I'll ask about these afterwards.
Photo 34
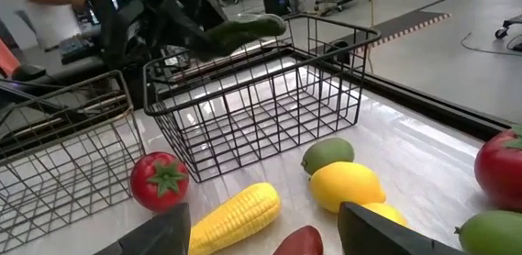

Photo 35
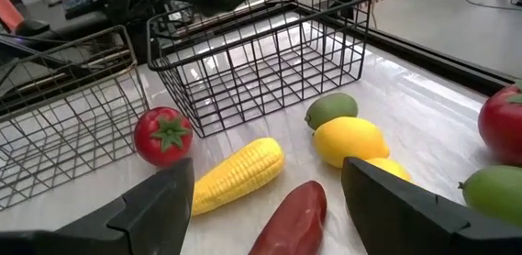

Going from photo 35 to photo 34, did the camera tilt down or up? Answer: up
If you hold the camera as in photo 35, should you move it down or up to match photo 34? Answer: up
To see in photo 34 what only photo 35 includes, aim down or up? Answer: down
